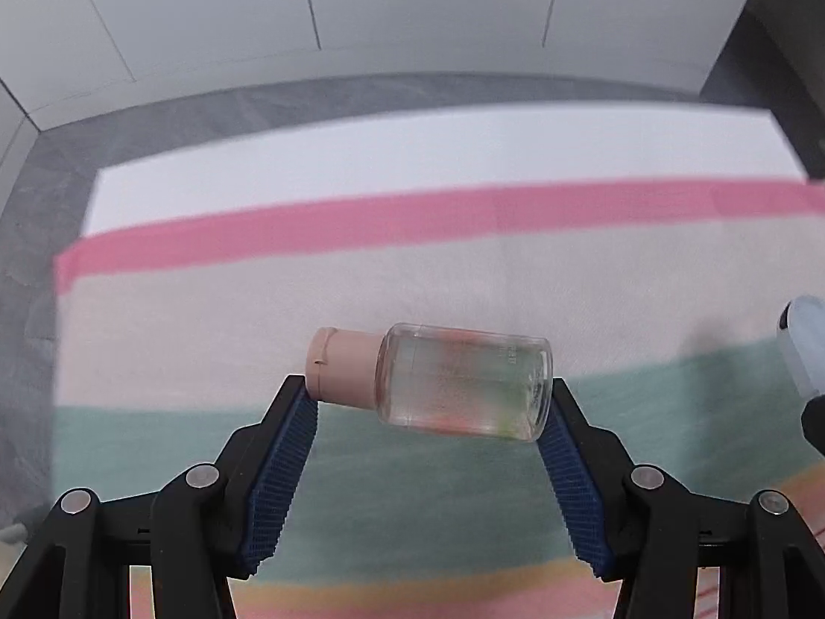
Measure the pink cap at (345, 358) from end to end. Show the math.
True size: about 2.0 cm
Endpoints: (338, 403), (350, 330)
Apparent size = sqrt((350 - 338)^2 + (403 - 330)^2) = 74 px
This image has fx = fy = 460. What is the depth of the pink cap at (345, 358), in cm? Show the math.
Distance from the camera = focal length * true size / apparent size = 460 * 2.0 / 74 = 12.4 cm
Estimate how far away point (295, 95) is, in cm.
92.3
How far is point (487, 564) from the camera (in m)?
0.174
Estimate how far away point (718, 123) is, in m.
0.288
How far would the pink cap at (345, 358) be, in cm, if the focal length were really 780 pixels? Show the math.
Distance from the camera = focal length * true size / apparent size = 780 * 2.0 / 74 = 21.1 cm
